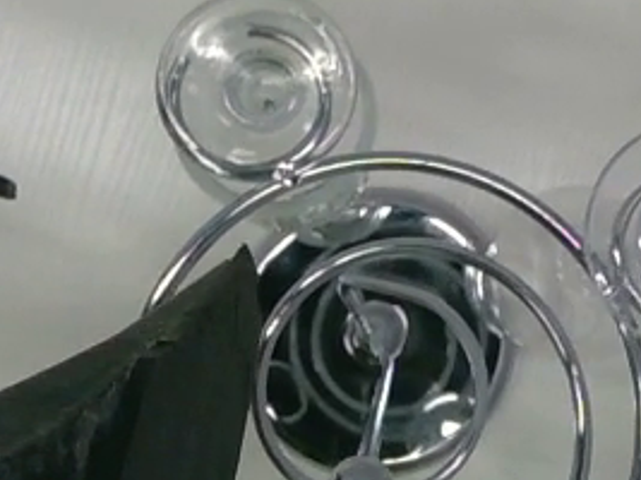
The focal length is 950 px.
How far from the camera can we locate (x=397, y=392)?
48.1 cm

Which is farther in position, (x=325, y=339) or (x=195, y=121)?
(x=325, y=339)

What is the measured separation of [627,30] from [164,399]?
1.482 feet

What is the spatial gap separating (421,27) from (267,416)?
21.9 centimetres

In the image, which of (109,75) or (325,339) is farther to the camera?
(109,75)

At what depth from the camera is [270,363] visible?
487 mm

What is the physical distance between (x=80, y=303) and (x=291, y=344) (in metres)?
0.114

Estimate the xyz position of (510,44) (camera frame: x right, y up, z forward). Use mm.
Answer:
(103, 108, 505)

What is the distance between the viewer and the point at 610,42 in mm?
501

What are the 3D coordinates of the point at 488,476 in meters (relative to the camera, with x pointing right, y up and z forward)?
(0.088, -0.123, 0.496)

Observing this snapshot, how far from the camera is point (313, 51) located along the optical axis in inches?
10.86

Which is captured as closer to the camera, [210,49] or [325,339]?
[210,49]

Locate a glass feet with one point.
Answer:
(258, 80)

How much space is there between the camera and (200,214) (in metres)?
0.515

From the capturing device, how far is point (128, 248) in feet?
1.695

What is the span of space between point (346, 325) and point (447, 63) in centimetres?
15.1

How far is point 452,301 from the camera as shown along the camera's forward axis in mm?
484

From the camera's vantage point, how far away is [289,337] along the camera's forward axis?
1.601ft
